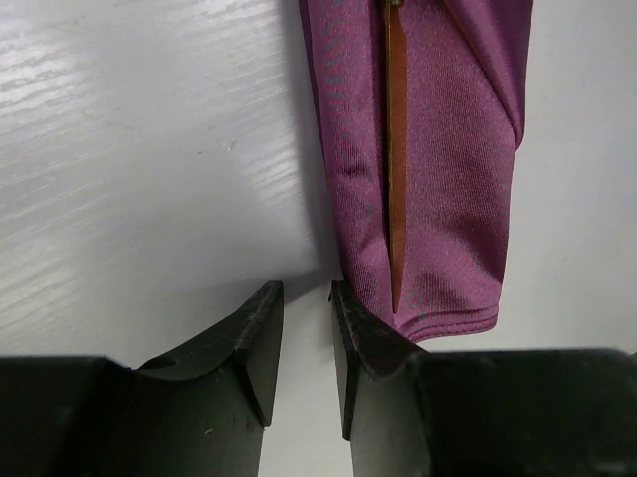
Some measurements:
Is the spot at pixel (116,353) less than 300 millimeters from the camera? Yes.
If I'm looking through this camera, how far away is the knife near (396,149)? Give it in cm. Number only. 14.2
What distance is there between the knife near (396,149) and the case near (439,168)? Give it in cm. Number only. 2.2
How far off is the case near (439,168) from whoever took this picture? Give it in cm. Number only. 15.3
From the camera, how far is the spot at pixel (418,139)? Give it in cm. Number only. 14.6
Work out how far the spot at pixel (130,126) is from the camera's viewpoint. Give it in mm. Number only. 110
